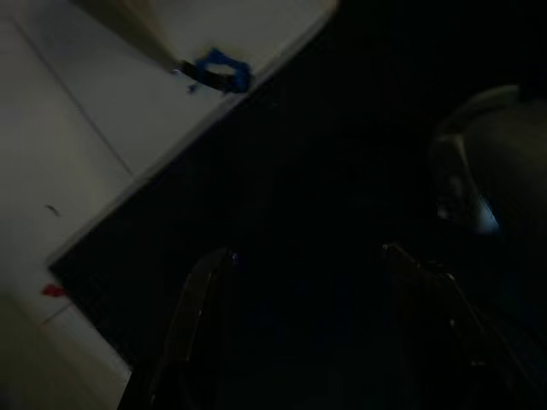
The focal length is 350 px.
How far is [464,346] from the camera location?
0.068 m

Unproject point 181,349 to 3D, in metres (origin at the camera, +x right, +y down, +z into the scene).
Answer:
(-0.019, 0.028, 0.067)

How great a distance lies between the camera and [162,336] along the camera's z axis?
0.233 ft

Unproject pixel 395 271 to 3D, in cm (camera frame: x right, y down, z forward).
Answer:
(3.5, 1.9, 10.3)

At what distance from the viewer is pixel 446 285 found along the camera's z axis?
0.267ft

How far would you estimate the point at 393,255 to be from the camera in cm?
10.7

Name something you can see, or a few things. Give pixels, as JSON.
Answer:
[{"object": "black mat", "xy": [299, 171]}]

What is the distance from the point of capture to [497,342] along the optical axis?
0.069 meters

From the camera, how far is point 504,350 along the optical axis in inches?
2.64

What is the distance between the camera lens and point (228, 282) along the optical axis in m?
0.097

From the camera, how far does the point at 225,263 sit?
9.7 centimetres
